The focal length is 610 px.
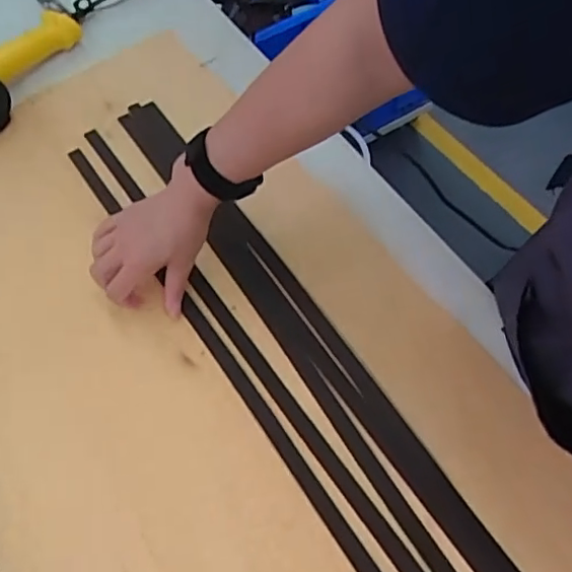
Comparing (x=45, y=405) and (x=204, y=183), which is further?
(x=45, y=405)

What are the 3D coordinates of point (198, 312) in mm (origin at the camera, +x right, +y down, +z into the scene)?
(-86, 25, 588)

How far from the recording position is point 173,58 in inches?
29.19

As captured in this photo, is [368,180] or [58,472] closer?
[58,472]

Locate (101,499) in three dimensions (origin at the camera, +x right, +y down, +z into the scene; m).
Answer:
(-0.155, 0.178, 0.515)

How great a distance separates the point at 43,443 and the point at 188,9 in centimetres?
57.6

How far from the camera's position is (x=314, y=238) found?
0.617 m

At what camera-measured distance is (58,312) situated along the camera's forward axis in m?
0.614

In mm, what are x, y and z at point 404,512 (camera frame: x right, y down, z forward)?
(93, 179, 495)

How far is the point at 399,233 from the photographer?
61.0 cm

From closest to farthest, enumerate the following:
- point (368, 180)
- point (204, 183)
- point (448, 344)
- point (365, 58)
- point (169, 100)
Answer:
point (365, 58), point (204, 183), point (448, 344), point (368, 180), point (169, 100)

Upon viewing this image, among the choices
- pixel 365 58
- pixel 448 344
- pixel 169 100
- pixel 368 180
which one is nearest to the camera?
pixel 365 58

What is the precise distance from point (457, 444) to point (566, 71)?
32.1 centimetres

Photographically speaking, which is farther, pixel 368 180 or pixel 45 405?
pixel 368 180

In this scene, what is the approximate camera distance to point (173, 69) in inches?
28.98

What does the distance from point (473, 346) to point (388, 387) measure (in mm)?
84

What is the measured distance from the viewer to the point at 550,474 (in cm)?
49.7

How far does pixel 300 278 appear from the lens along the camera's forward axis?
0.605 meters

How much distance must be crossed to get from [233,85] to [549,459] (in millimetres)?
530

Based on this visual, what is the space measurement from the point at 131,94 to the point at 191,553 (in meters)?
0.515

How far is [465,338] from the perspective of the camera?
1.815ft

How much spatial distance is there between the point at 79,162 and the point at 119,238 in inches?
7.22

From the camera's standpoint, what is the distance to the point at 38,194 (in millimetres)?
680
